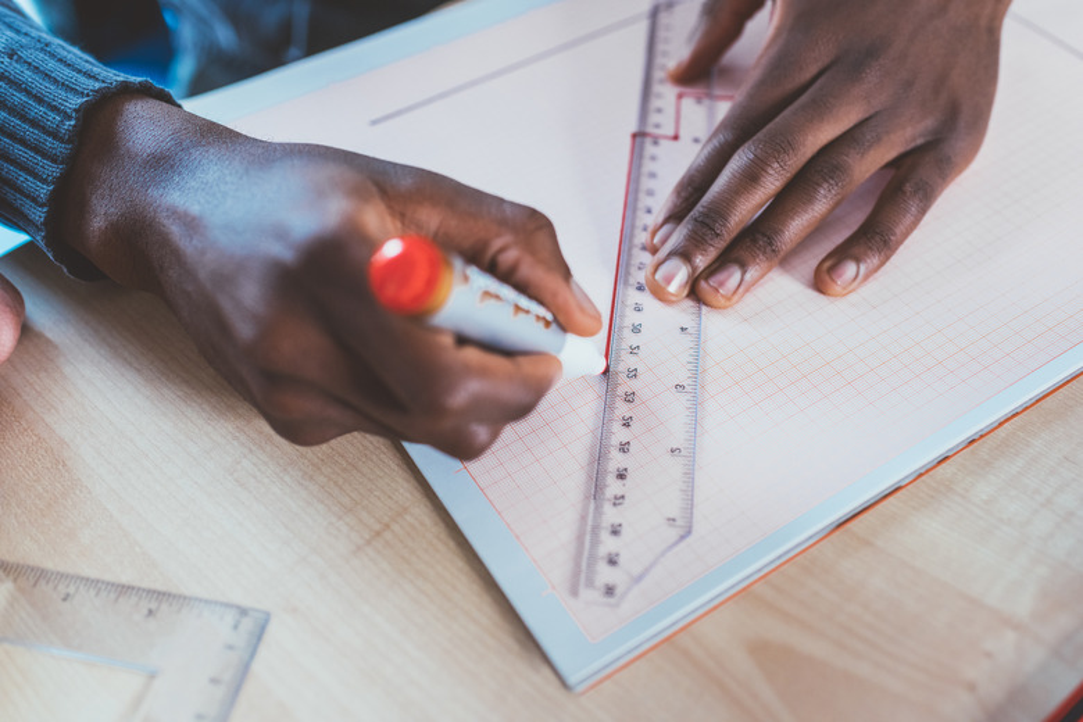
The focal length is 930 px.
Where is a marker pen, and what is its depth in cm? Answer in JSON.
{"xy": [471, 303], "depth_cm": 33.9}
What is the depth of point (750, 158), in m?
0.500
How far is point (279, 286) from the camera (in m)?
0.354
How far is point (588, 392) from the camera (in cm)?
45.0
